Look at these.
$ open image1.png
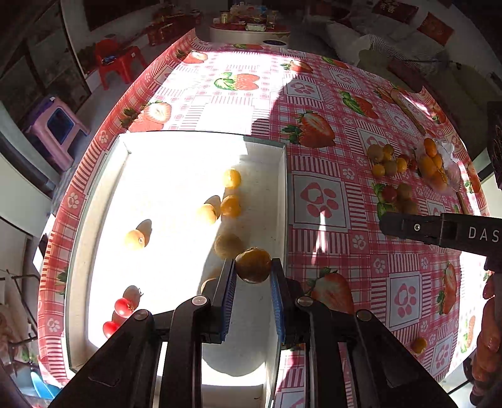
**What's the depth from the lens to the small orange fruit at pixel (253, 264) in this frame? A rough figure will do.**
5 inches

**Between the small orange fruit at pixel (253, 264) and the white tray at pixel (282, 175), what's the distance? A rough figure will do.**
4 inches

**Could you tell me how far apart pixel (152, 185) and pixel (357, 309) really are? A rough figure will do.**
10 inches

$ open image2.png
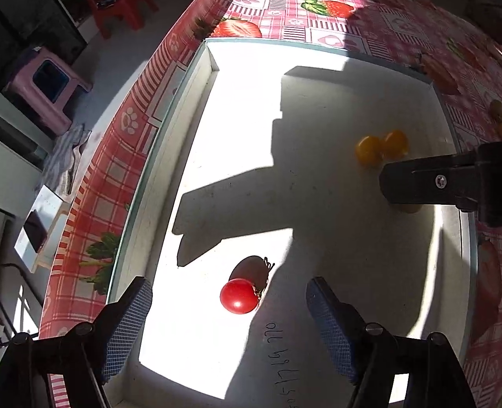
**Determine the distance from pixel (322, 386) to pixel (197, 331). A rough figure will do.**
3 inches

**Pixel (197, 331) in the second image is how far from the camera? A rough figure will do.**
5 inches

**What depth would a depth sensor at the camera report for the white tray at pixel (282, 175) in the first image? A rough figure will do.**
8 inches

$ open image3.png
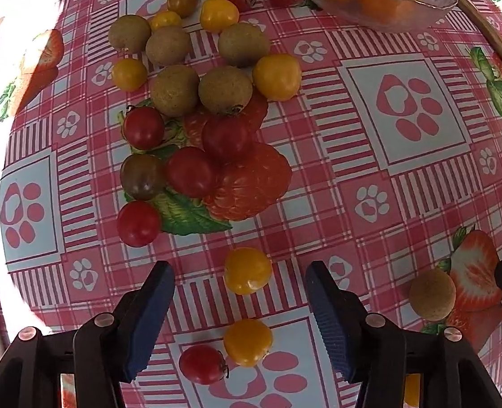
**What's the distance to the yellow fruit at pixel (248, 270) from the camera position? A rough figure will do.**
4 inches

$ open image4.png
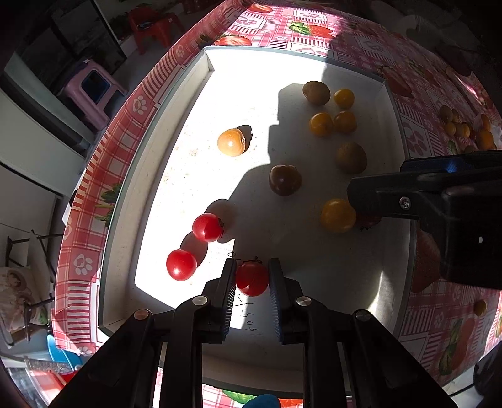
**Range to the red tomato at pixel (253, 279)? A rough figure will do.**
4 inches

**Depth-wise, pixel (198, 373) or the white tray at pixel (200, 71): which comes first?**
pixel (198, 373)

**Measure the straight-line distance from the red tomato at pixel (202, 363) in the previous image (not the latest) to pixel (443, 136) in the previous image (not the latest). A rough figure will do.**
7 inches

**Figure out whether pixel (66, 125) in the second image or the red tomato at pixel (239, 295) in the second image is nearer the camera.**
the red tomato at pixel (239, 295) in the second image

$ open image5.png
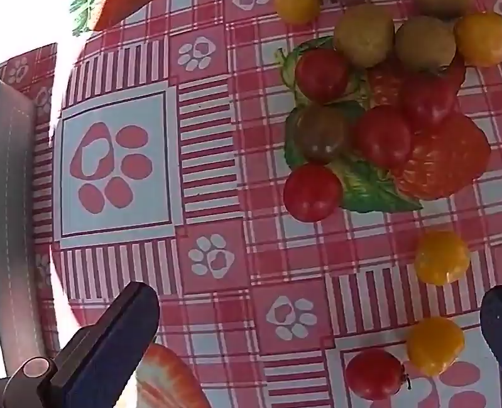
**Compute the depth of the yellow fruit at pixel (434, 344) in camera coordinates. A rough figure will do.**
5 inches

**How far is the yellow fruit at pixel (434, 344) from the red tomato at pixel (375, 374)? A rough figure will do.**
1 inch

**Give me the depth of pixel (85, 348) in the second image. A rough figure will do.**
2 inches

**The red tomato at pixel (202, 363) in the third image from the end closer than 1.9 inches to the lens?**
no

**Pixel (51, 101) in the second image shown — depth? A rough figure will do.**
33 inches

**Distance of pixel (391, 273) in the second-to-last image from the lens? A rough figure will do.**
4 inches

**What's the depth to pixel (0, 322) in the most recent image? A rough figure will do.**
6 inches

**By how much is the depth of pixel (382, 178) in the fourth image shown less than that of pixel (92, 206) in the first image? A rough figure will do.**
4 inches

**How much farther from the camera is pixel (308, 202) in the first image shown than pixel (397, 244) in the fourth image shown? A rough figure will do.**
4 inches

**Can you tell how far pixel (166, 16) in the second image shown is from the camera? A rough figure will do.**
53 inches

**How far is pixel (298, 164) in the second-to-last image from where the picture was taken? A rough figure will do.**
6 inches

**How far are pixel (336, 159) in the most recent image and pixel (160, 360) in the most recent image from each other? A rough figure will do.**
4 inches

